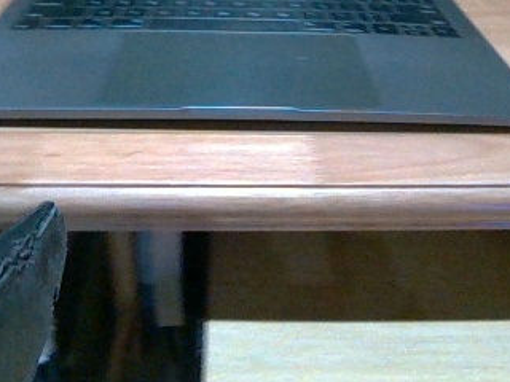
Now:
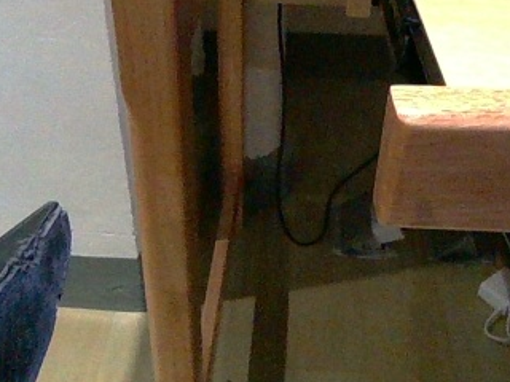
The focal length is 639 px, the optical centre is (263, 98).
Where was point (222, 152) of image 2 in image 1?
[111, 287]
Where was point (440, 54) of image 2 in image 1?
out of view
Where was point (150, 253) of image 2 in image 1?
out of view
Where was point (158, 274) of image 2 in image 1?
out of view
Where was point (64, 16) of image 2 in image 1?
out of view
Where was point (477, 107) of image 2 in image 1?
out of view
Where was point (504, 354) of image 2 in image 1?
out of view
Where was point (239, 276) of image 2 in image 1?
out of view
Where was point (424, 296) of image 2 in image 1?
out of view
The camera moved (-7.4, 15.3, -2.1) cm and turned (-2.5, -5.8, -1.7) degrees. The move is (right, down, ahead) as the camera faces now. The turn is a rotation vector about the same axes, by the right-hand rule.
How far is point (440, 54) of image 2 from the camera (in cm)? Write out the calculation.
Match in image 1: out of view, so can't triangulate
Depth ≈ 26.2 cm
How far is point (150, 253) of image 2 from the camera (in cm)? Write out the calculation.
Match in image 1: out of view, so can't triangulate
Depth ≈ 47.5 cm
